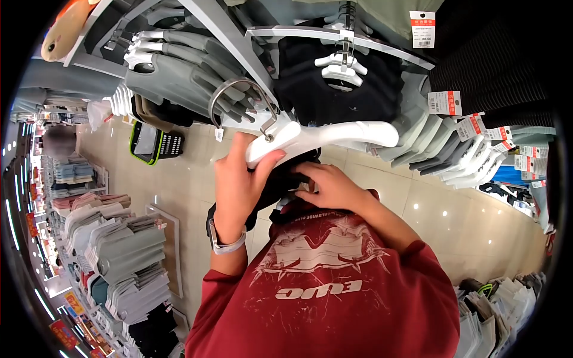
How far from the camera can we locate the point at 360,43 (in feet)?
1.113

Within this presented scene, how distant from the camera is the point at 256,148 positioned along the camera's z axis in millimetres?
212

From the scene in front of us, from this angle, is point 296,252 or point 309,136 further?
point 296,252

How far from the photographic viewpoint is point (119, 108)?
822 mm

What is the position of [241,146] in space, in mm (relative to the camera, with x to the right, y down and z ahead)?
(-48, -41, 200)

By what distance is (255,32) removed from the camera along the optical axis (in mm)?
375

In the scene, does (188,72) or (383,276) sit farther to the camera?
(188,72)

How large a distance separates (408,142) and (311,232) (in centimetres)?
49.5

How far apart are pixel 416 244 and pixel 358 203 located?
0.160m

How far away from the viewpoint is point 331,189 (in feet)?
1.053

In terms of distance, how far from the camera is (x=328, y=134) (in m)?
0.251

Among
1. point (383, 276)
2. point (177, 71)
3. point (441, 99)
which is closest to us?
point (383, 276)

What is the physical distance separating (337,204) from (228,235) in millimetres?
196

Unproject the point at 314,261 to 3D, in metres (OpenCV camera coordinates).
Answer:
(0.045, 0.119, 0.257)

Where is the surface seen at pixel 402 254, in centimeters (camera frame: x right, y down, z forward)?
(22.8, 13.9, 27.7)

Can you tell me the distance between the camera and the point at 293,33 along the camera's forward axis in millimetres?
388

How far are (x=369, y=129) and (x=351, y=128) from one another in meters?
0.038

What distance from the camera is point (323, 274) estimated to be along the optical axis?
8.97 inches

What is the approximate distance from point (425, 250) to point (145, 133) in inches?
84.40

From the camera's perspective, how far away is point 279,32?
1.246ft

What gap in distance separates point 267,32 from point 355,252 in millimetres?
556

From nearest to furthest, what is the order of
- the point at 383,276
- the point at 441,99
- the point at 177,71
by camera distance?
1. the point at 383,276
2. the point at 441,99
3. the point at 177,71
